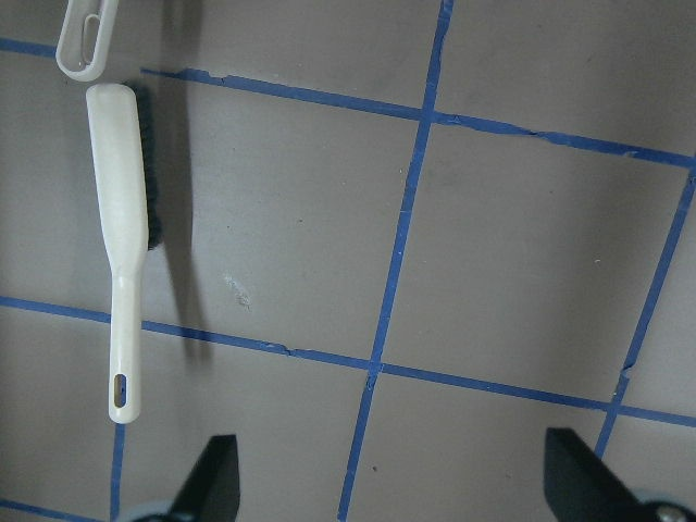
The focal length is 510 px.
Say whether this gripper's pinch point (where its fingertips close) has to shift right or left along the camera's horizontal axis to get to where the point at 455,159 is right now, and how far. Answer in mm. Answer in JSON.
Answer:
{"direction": "right", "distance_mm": 81}

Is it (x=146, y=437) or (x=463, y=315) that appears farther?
(x=146, y=437)

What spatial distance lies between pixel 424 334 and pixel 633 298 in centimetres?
19.6

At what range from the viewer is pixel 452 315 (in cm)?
48.2

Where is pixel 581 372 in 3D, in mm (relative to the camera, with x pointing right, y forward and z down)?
(224, 490, 108)

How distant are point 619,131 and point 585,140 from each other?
0.03m

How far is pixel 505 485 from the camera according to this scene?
0.53 meters

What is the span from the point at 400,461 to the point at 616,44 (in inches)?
17.15

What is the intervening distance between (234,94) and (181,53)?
56mm

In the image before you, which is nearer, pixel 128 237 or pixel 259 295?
pixel 128 237

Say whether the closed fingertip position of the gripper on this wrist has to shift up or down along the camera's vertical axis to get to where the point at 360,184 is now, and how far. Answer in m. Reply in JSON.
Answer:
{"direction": "up", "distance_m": 0.127}

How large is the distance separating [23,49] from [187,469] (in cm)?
43.5

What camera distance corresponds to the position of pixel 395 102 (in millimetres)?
436

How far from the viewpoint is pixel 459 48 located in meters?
0.42

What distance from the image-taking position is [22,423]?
0.54 meters

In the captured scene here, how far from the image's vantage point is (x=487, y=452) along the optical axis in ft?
1.70

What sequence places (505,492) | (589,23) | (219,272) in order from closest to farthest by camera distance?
(589,23)
(219,272)
(505,492)

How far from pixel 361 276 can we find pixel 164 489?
12.69 inches

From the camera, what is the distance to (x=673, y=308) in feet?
1.54

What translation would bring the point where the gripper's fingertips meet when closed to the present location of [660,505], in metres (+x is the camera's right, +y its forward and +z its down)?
(0.052, -0.056, -0.007)

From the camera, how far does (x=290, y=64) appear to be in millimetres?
433

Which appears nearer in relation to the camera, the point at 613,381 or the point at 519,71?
the point at 519,71

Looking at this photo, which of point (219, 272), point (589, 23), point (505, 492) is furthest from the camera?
point (505, 492)

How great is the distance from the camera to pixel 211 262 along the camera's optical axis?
48.0 cm

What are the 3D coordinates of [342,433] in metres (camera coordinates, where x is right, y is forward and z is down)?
(-0.008, 0.519, 0.177)

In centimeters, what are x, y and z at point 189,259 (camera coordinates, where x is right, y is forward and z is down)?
(-15.2, 48.0, -0.2)

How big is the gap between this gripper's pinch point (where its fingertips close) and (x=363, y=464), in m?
0.40
